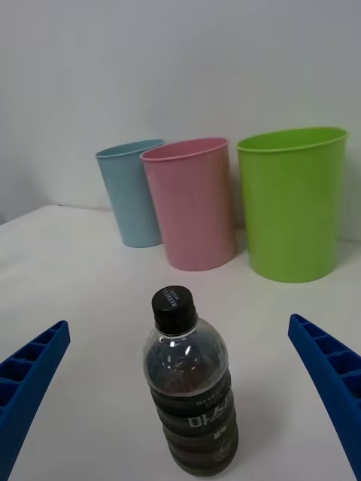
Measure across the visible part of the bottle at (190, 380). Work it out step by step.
True span ≈ 6.5 cm
Opposite edges: (149, 387), (230, 375)
Span in pixels = √((230 - 149)² + (387 - 375)²) = 82 px
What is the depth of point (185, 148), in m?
0.61
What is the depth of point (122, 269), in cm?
63.1
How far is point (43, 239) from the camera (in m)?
0.87
